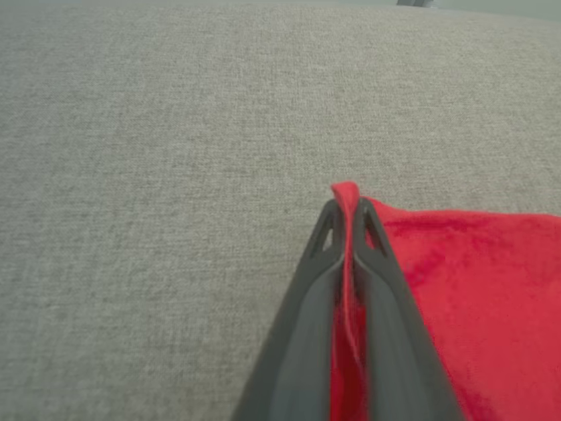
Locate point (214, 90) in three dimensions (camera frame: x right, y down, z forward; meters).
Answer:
(-0.034, -0.064, 0.177)

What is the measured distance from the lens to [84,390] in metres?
0.107

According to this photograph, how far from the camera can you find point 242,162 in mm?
149

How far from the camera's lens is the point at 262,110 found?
167 millimetres

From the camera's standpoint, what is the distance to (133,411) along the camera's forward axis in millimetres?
103

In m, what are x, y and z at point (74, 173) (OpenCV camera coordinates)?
(-0.085, -0.016, 0.150)

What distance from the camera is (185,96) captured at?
17.5cm

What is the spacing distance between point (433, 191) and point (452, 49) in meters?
0.133

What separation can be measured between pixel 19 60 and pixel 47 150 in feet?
0.286

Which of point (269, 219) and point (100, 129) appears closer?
point (269, 219)

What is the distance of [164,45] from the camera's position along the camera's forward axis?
20.5cm

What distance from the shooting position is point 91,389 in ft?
0.349

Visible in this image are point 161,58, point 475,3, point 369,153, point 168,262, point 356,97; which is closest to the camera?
point 168,262

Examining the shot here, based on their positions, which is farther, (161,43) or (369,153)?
(161,43)

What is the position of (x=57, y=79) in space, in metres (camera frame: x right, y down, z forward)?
(-0.117, -0.070, 0.188)

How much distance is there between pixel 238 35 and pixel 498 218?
18.8 cm

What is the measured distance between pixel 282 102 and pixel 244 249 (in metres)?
0.085

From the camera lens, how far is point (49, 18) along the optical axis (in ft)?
0.762

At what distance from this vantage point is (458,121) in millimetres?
158

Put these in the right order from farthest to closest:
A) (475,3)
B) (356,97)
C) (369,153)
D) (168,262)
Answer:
(475,3) → (356,97) → (369,153) → (168,262)

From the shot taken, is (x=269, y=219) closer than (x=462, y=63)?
Yes

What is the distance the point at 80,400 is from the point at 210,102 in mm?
130
